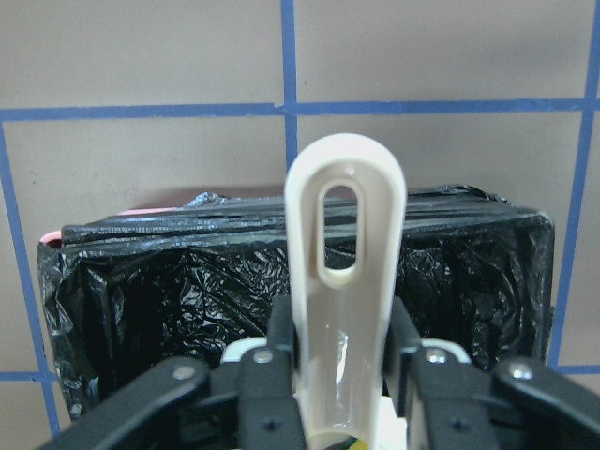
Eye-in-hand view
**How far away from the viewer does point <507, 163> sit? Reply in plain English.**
The estimated depth of point <507, 163> from the camera is 36.8 cm.

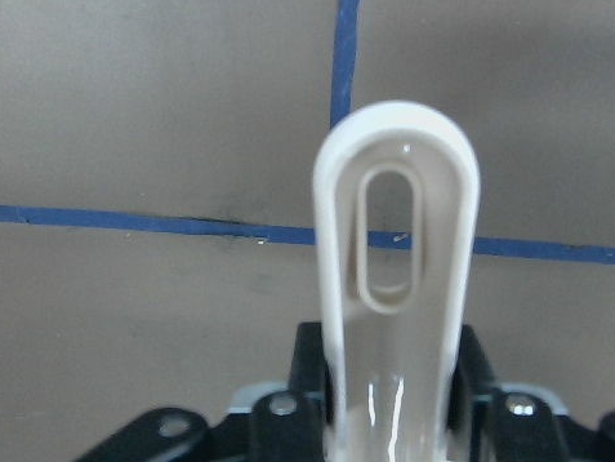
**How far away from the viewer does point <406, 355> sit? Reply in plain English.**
The estimated depth of point <406, 355> from the camera is 14.7 cm.

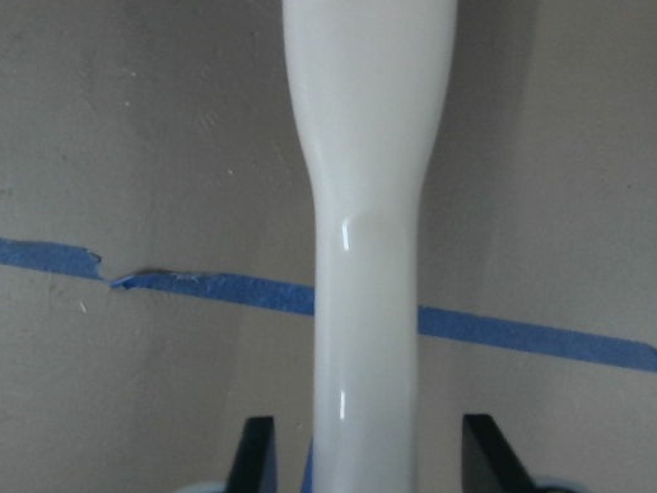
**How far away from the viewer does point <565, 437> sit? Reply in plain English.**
The estimated depth of point <565, 437> from the camera is 21.0 cm.

